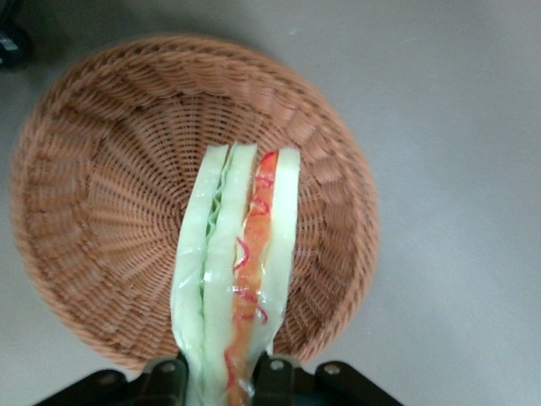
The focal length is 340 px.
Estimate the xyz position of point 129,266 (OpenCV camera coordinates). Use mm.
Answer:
(-132, 59, 317)

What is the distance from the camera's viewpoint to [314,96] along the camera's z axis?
22.8cm

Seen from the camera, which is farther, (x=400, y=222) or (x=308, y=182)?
(x=400, y=222)

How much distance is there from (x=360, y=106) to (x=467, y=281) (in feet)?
0.628

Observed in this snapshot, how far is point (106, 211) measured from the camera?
0.303 m

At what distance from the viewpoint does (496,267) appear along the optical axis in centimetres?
30.9

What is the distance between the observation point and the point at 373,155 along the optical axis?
0.288 metres

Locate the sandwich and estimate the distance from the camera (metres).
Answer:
(238,263), 0.131 metres

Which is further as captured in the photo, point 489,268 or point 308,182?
point 489,268

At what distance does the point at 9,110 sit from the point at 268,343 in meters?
0.318

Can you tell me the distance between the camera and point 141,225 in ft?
0.997

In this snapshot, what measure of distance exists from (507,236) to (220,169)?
27.9 centimetres

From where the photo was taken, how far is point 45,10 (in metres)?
0.274

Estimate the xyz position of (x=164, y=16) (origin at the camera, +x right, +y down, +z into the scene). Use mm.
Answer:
(-84, -148, 269)

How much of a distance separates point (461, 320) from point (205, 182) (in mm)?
303

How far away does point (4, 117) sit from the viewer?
0.301 metres

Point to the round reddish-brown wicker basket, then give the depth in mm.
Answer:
[94, 184], 298 mm

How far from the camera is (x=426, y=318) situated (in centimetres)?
32.9
